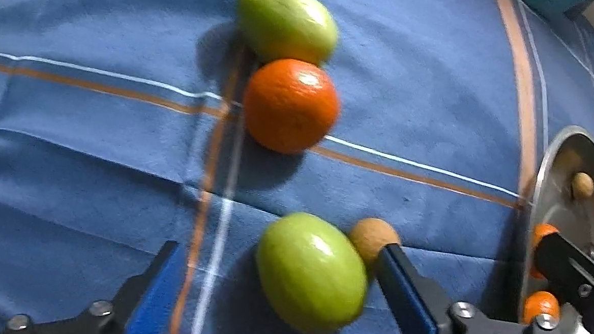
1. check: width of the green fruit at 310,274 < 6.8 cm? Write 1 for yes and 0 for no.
1
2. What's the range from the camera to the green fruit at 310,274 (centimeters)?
Measured from the camera, the green fruit at 310,274 is 10.0 cm away.
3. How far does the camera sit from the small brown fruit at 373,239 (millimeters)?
The camera sees the small brown fruit at 373,239 at a depth of 123 mm.
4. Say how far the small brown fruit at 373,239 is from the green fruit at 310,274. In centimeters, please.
A string stretched from the small brown fruit at 373,239 to the green fruit at 310,274 would measure 3.7 cm.
